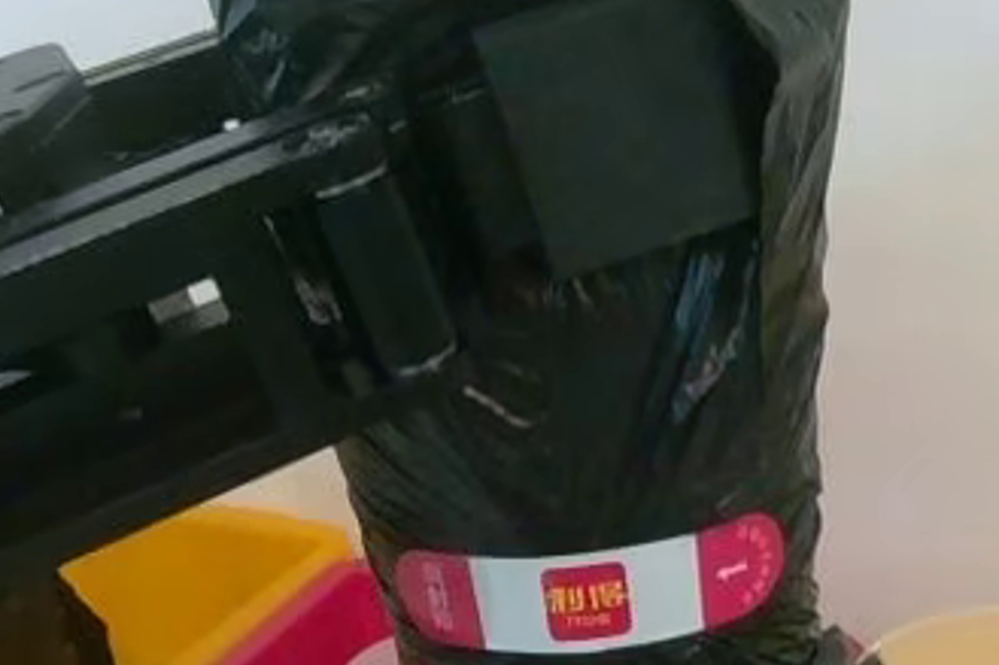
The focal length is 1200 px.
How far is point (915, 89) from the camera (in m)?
0.357
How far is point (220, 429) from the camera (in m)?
0.079
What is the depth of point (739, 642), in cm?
12.8
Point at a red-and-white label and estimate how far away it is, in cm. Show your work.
Pixel: (687, 584)
Edge pixels: (407, 613), (782, 570)
Span in pixels = sqrt((782 - 407)^2 + (613 - 570)^2) = 377 px
Real span: about 4.0 cm
Depth = focal length * real span / span in pixels = 1200 * 4.0 / 377 = 12.7 cm
